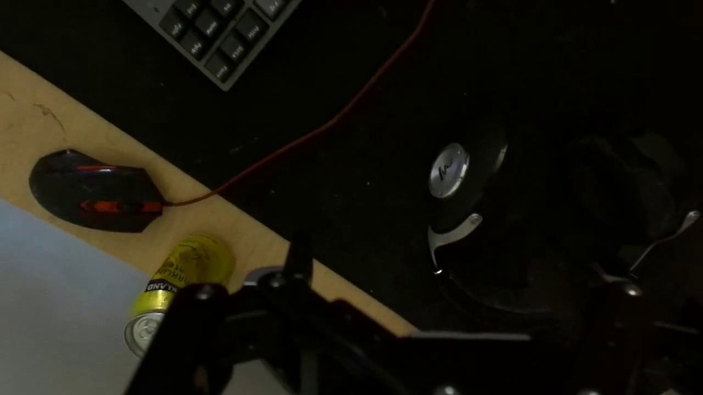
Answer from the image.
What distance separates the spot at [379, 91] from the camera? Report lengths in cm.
34.4 centimeters
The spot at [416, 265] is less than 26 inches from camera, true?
yes
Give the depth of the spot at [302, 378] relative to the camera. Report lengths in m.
0.100 meters
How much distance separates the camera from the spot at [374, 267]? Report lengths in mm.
425 millimeters
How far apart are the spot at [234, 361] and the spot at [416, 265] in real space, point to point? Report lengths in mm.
328 millimeters
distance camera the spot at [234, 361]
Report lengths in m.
0.112 meters
